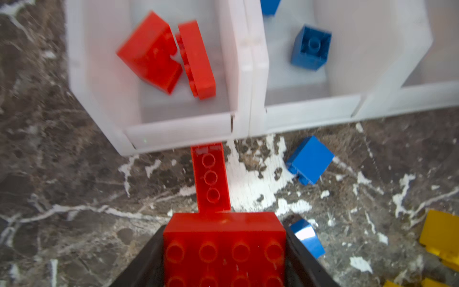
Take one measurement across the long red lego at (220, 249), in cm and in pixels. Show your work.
Real span ≈ 5.9 cm
Endpoints: (164, 249), (285, 249)
Span in pixels = 285 - 164 = 121 px
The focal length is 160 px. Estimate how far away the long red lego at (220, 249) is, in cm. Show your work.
Distance = focal length * real span / span in pixels = 160 * 5.9 / 121 = 7.8 cm
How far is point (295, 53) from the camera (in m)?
0.17
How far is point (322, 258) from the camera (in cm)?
18.0
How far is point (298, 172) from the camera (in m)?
0.18
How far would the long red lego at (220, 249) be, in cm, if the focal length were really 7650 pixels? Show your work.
Distance = focal length * real span / span in pixels = 7650 * 5.9 / 121 = 373.0 cm
